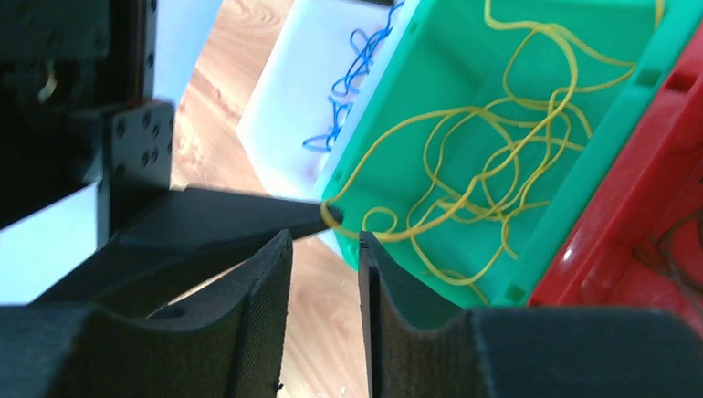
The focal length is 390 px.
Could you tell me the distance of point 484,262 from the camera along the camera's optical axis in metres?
0.24

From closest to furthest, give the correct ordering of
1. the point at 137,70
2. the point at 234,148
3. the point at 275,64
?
the point at 137,70, the point at 275,64, the point at 234,148

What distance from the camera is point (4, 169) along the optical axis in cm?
9.6

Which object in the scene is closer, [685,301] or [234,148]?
[685,301]

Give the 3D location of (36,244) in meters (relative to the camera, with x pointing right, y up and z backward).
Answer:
(-0.505, -0.073, -0.612)

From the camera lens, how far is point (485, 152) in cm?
24.9

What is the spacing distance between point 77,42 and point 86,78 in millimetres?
30

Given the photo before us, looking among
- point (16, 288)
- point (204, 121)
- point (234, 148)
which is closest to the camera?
point (234, 148)

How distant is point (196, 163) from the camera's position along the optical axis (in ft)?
1.69

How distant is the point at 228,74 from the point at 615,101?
1.518 feet

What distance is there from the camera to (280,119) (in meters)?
0.32

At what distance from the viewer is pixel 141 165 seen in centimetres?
14.2

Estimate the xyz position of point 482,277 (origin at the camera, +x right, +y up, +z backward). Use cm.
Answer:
(7.8, -4.6, -23.5)

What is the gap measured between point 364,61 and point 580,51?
0.17 m

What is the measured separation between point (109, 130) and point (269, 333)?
0.263 ft

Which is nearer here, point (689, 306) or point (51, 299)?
point (51, 299)

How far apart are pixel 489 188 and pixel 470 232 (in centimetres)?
2.9

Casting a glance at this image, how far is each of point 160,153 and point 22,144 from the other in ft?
0.18

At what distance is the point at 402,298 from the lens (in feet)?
0.27

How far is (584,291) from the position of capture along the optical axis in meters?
0.15

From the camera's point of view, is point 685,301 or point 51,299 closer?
point 51,299

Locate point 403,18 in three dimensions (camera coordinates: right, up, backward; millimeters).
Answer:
(29, 98, -211)

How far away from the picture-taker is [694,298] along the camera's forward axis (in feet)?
0.56
